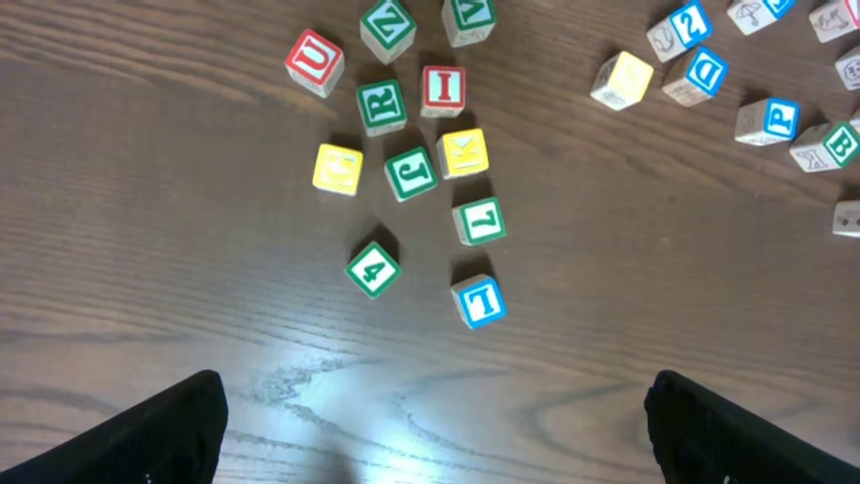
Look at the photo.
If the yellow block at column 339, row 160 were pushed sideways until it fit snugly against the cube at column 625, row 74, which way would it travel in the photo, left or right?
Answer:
Right
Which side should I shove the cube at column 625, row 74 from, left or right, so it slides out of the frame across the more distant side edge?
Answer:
Right
